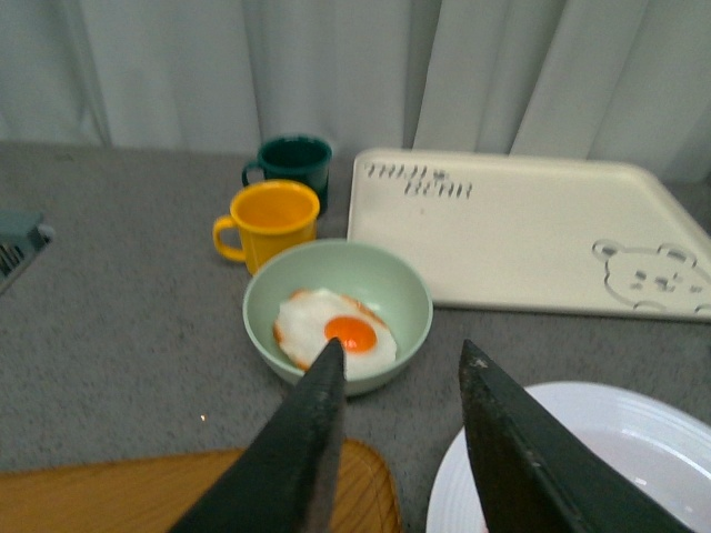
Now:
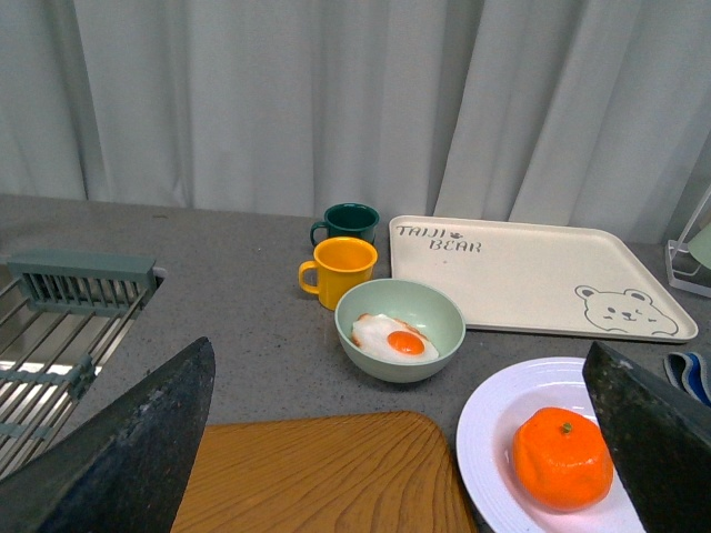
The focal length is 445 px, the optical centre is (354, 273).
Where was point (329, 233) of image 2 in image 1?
[265, 176]
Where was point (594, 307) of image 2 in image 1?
[618, 271]
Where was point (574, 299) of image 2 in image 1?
[592, 261]
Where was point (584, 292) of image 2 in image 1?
[605, 251]
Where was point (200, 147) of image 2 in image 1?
[102, 63]
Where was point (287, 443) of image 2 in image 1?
[153, 501]
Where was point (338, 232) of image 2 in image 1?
[275, 175]
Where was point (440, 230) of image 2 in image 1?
[420, 168]
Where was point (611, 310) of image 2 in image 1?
[641, 275]
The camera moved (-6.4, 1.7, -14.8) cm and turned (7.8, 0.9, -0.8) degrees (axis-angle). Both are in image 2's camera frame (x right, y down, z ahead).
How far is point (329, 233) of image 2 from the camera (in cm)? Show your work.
In image 1: (265, 176)
Lens distortion: small
With the camera's turn undone = (265, 176) rotated by (-7.8, -0.9, 0.8) degrees = (260, 237)
Disparity in x = 260 - 329 = -69 px
Pixels from centre = 260 - 354 = -94 px
Depth = (focal length * move right - pixels from centre * move ahead) / disparity = (445 * (-6.4) - (-94) * (-14.8)) / (-69) = (-2848 - 1391.2) / (-69) = -4239.2 / (-69) = 61.4 cm
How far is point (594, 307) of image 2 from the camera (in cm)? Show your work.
In image 1: (618, 271)
Lens distortion: small
With the camera's turn undone = (618, 271) rotated by (-7.8, -0.9, 0.8) degrees = (611, 335)
Disparity in y = 335 - 307 = 28 px
Pixels from centre = 335 - 273 = 62 px
Depth = (focal length * move down - pixels from centre * move ahead) / disparity = (445 * 1.7 - 62 * (-14.8)) / 28 = (756.5 - (-917.6)) / 28 = 1674.1 / 28 = 59.8 cm
